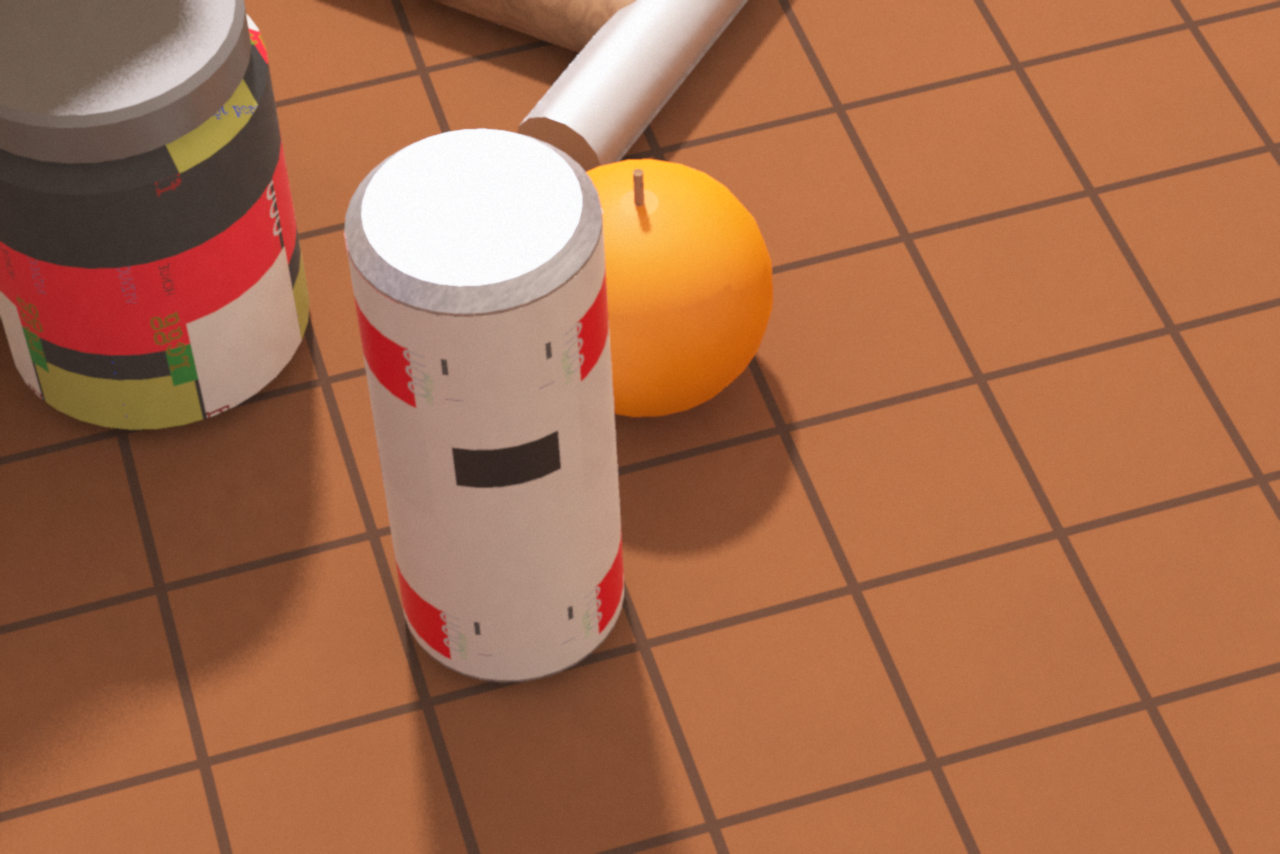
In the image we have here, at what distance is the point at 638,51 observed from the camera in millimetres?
776

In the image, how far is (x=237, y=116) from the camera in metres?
0.67

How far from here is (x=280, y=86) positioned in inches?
31.83

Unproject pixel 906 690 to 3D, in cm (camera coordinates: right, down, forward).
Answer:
(6.2, 6.1, 66.6)

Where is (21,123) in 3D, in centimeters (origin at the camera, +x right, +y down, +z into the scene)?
(-14.0, -6.8, 64.6)

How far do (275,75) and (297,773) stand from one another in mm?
238

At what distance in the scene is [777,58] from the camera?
80.9 cm

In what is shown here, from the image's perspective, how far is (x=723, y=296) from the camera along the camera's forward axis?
686mm

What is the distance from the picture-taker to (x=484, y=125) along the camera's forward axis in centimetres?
79.5

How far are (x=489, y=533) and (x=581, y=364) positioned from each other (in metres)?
0.05

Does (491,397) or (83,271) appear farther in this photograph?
(83,271)

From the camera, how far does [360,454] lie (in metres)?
0.72

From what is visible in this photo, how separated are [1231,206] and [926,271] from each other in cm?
8.6

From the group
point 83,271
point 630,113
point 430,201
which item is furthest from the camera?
point 630,113

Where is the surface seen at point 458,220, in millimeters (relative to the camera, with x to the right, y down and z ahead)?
(-37, -42, 582)

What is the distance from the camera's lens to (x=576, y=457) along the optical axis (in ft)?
2.02

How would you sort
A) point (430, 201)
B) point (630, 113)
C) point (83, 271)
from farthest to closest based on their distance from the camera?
point (630, 113) → point (83, 271) → point (430, 201)

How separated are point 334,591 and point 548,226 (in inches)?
5.79

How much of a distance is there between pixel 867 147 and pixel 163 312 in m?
0.21

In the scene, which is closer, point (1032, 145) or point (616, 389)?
point (616, 389)

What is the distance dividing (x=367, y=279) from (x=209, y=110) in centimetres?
10.2

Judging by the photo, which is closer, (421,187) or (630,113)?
(421,187)

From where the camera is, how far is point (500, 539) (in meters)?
0.63
